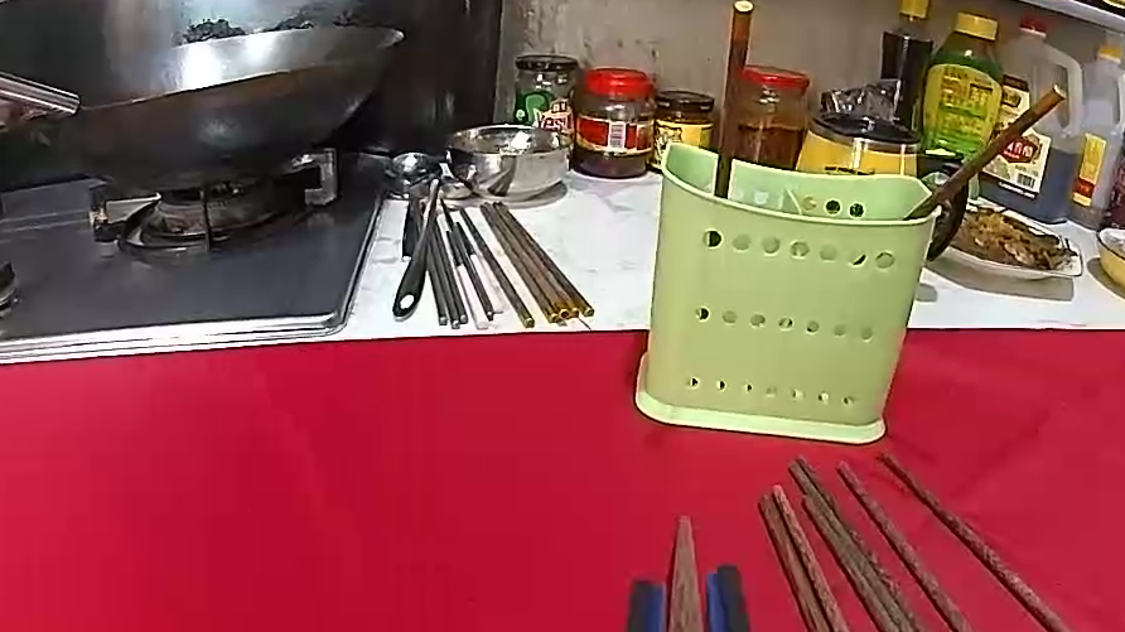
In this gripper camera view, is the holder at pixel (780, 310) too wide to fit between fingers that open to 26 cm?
No
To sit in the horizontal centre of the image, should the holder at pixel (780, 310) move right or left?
Left
